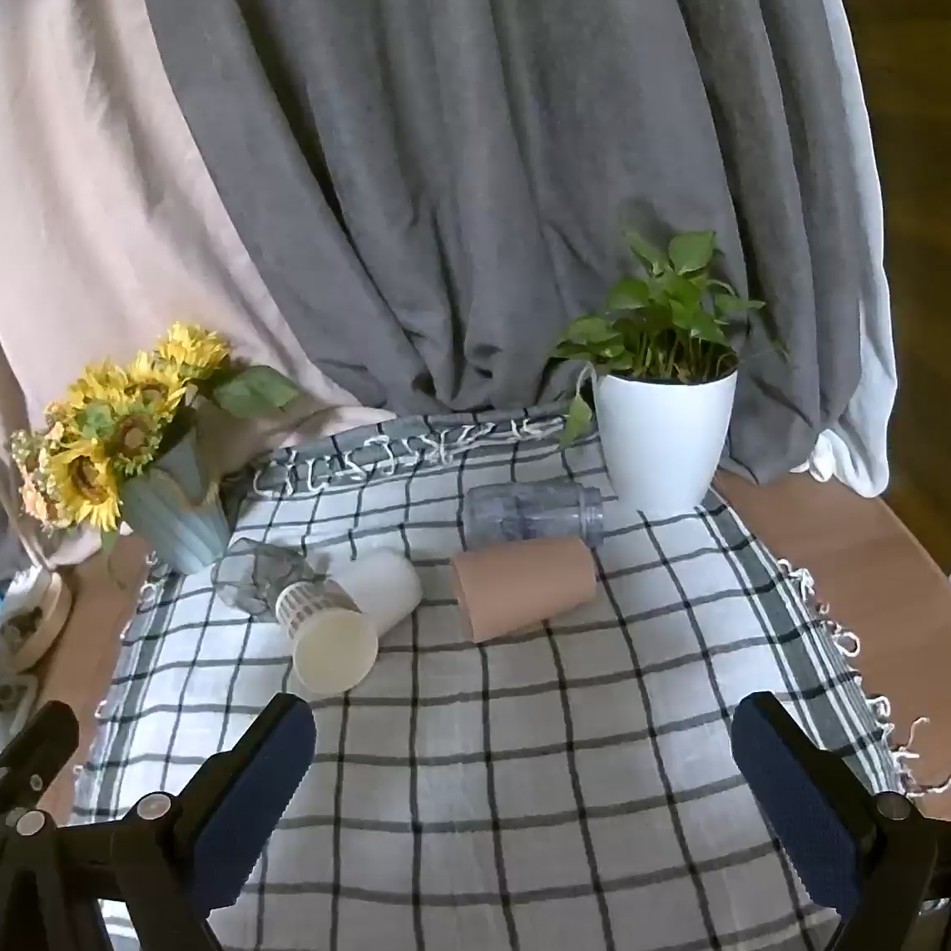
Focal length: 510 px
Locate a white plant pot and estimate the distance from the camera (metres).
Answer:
(660, 444), 0.443 m
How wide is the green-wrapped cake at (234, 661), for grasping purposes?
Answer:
I can't tell, because I don't see any green-wrapped cake.
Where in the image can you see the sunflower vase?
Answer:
(174, 520)
